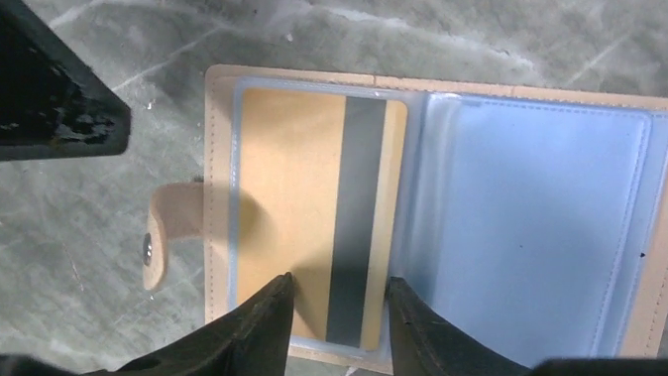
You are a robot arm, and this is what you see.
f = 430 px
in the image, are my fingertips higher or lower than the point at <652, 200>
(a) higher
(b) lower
b
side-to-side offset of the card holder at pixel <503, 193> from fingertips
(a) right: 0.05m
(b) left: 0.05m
a
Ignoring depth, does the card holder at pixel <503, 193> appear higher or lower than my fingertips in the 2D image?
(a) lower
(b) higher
b
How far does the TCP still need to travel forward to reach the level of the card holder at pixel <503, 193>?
0.02m
